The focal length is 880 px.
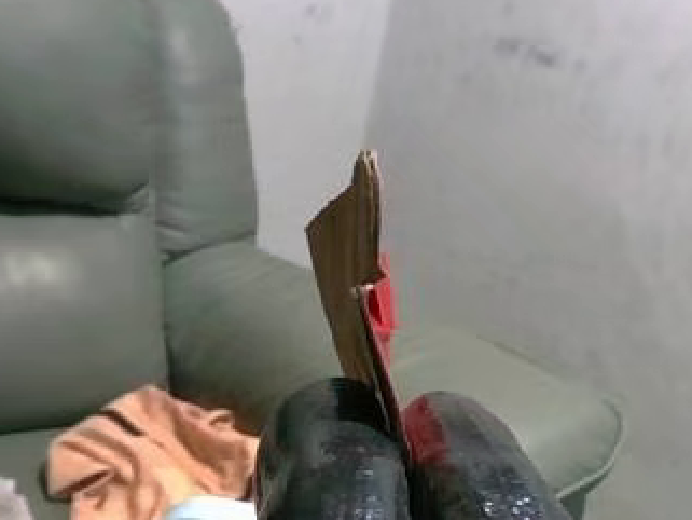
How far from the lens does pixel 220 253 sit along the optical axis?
1.084 meters

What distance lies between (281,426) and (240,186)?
3.565 ft

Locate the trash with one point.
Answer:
[356, 281]

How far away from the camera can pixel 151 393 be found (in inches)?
35.29

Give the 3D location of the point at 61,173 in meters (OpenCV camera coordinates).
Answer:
(-0.311, -0.093, 0.956)

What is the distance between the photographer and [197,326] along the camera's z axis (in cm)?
99.4

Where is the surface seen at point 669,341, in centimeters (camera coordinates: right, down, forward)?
(40.8, 10.5, 109.1)

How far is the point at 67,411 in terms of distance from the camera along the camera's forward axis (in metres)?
0.913

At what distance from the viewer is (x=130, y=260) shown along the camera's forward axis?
1004mm

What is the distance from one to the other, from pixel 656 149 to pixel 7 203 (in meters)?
0.784

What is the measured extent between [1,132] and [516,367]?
0.580 m

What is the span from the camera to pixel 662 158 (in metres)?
1.112

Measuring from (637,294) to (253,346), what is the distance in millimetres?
520

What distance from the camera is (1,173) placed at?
0.927 metres

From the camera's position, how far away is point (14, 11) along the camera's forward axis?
0.915 metres
